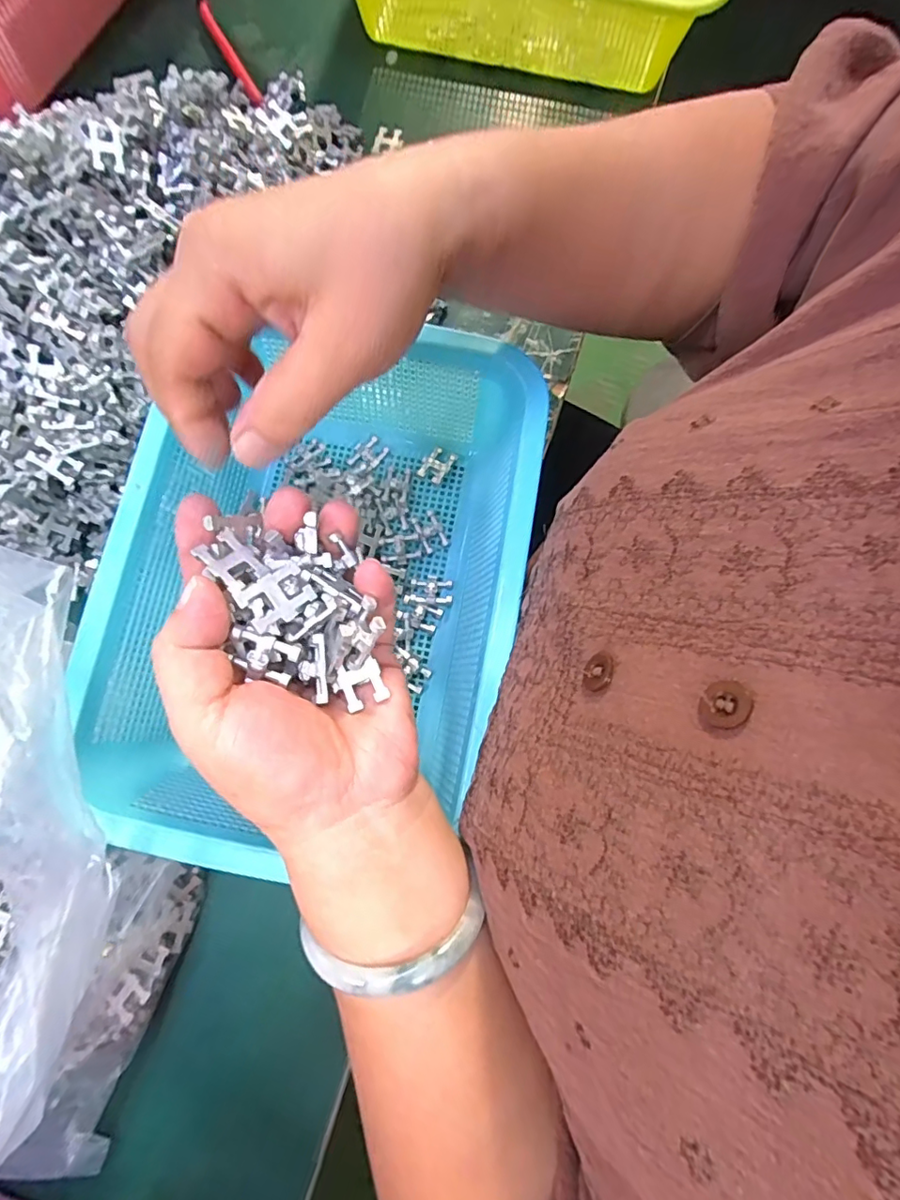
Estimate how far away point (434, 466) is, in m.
0.330
